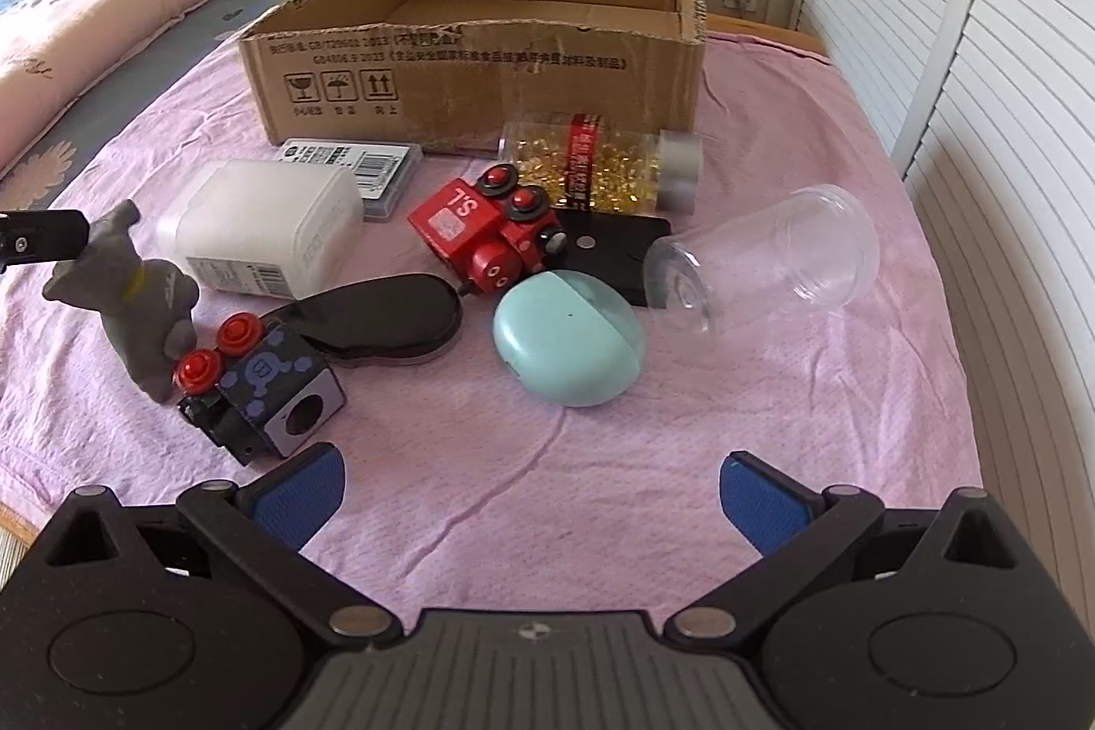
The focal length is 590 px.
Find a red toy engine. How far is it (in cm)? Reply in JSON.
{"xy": [495, 230], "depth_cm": 23.3}
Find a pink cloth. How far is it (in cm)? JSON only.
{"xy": [485, 495], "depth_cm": 19.0}
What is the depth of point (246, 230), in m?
0.224
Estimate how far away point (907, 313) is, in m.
0.234
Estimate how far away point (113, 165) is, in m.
0.342
